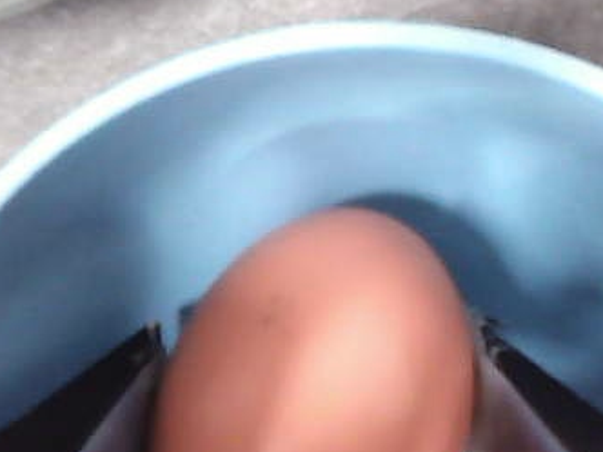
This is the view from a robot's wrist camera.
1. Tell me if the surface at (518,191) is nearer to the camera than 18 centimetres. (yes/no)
Yes
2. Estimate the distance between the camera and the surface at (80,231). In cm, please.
~10.8 centimetres
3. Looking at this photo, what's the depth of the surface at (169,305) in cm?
~13.0 centimetres
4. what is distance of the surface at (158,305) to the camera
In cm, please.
~12.8 centimetres
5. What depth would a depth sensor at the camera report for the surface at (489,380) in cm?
~11.3 centimetres
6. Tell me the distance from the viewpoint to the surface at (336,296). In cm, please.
~10.5 centimetres
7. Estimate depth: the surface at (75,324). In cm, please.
~11.8 centimetres
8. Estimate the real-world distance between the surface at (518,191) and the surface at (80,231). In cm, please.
~6.0 centimetres
